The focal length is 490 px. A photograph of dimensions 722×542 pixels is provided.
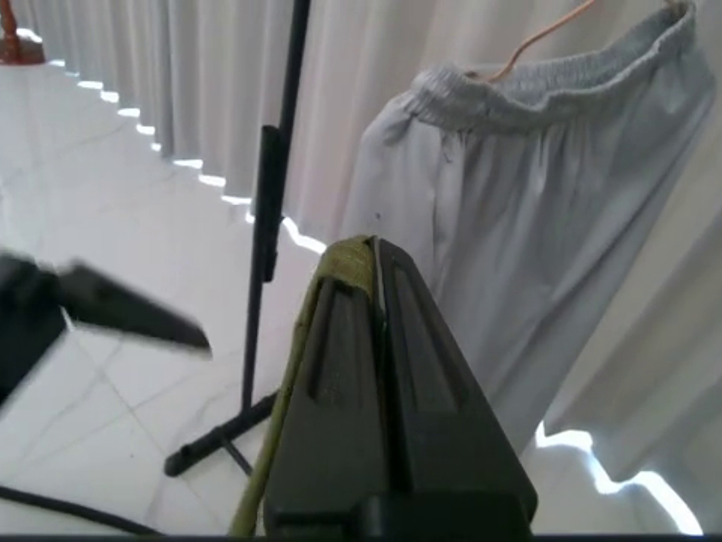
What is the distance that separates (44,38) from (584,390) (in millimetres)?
2775

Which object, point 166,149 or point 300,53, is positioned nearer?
point 300,53

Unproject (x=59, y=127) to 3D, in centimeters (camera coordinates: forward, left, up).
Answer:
(193.5, 125.3, 59.9)

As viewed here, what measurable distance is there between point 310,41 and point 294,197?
0.520 meters

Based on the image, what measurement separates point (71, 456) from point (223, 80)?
4.110 feet

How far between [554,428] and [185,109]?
64.82 inches

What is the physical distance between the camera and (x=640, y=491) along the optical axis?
3.984 ft

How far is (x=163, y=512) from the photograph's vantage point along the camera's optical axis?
944 millimetres

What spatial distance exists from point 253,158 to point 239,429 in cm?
98.3

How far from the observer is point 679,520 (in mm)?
1172

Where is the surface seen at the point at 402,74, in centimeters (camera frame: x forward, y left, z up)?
(125.5, -10.4, 50.2)

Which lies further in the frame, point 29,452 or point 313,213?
point 313,213

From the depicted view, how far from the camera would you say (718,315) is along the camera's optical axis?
0.997m

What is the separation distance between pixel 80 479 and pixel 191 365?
37.1cm

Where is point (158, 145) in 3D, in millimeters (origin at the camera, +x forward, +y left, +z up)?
(1962, 836, 520)

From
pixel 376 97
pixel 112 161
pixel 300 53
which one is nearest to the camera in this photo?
pixel 300 53

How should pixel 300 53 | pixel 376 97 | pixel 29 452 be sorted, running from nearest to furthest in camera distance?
pixel 300 53 < pixel 29 452 < pixel 376 97

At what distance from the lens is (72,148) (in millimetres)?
1851

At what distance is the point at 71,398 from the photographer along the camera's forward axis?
42.51 inches

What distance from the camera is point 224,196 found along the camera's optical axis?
5.970 ft

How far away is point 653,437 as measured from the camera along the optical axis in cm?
113.5

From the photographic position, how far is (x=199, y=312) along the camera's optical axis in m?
1.385

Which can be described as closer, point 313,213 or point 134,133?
point 313,213
